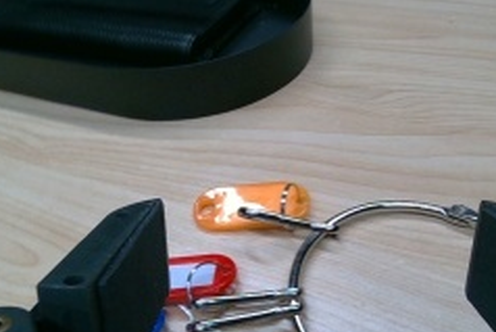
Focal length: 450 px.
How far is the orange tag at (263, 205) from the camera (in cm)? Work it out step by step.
True size ~ 4.7 cm
Endpoints: (194, 209), (308, 203)
Size in the image = sqrt((308 - 194)**2 + (209 - 203)**2) = 114 px
Depth = focal length * true size / size in the image = 450 * 4.7 / 114 = 18.6 cm
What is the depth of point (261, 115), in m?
0.236
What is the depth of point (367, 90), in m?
0.245
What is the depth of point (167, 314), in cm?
15.6
